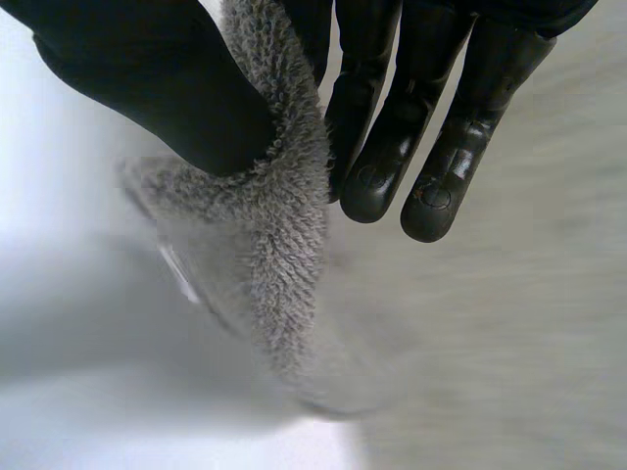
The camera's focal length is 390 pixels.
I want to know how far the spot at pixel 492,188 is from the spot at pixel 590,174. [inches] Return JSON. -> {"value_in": 4.7}
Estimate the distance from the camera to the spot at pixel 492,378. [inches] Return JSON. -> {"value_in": 21.2}
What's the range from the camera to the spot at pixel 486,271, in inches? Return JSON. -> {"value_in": 21.8}
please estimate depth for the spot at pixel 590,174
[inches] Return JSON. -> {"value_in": 20.0}
